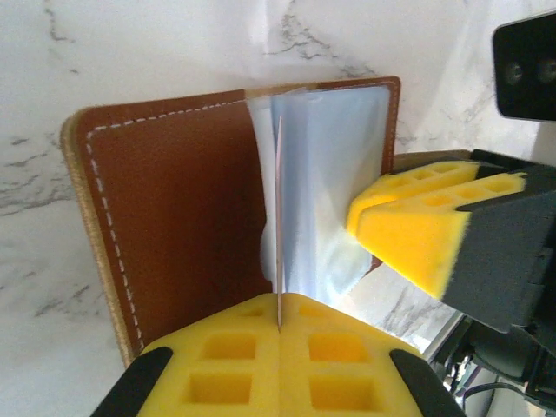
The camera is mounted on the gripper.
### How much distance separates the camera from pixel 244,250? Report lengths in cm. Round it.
around 12cm

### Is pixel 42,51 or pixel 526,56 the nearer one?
pixel 42,51

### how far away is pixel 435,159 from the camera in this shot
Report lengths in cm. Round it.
around 18cm

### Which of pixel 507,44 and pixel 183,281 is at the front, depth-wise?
pixel 183,281

